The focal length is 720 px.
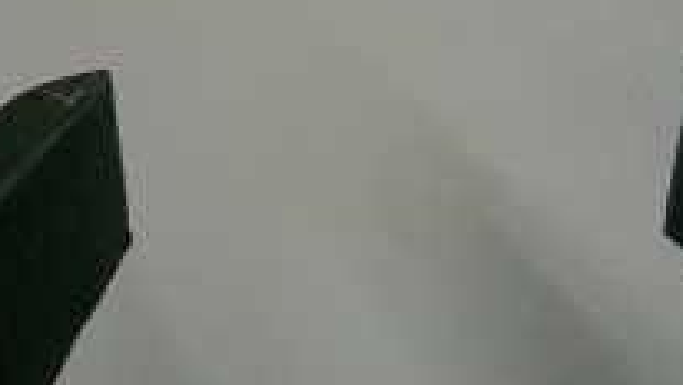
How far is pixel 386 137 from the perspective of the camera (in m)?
0.180

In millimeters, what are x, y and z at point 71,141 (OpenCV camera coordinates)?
(-32, -6, 85)

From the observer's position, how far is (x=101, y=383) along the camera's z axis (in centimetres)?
16.8

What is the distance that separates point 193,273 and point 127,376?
0.027 meters

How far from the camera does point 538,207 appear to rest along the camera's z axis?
0.160 meters

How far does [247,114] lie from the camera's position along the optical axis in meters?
0.195

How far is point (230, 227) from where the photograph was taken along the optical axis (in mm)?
179

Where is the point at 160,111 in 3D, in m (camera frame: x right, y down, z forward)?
(-0.051, -0.023, 0.204)

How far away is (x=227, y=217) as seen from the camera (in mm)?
181

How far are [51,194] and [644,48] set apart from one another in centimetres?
14.5

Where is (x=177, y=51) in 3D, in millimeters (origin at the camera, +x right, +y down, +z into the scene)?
(-49, -43, 214)

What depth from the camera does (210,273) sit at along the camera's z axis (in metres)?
0.175

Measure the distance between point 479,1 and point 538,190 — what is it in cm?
6.0

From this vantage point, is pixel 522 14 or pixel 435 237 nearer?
pixel 435 237

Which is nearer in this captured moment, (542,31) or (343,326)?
(343,326)

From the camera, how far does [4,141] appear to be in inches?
3.20

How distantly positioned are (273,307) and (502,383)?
0.053 metres

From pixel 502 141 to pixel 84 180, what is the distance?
10.8cm

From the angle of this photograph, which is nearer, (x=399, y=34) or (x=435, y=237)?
(x=435, y=237)

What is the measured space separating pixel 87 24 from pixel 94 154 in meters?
0.156

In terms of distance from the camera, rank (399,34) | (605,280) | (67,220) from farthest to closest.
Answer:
(399,34), (605,280), (67,220)

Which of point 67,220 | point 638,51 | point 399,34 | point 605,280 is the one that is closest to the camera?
point 67,220

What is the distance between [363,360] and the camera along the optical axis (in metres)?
0.155
